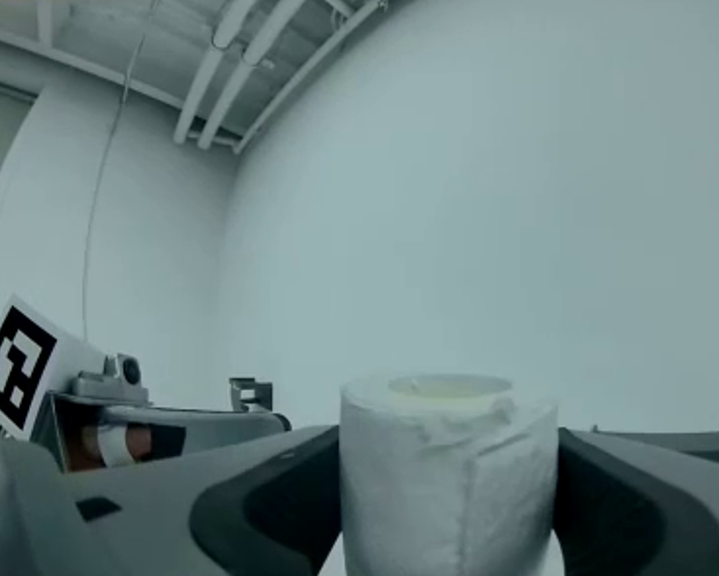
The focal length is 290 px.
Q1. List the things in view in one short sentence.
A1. In view are a white paper roll, dark gripper fingers, a black-and-white square marker, some grey equipment, a hanging cord, pale walls and overhead pipes.

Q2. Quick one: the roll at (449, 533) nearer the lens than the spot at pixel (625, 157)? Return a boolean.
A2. True

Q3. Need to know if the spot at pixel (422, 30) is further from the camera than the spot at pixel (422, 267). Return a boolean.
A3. True

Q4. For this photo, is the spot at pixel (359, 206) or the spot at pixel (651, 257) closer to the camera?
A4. The spot at pixel (651, 257).

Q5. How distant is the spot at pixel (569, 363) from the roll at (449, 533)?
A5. About 37 cm.

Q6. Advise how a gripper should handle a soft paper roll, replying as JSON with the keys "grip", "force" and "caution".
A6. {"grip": "hold it by opposite sides", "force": "gentle", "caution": "avoid crushing the roll or tearing the loose outer sheet"}

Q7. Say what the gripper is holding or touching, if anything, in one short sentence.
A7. The gripper is holding a white paper roll between its two dark fingers.

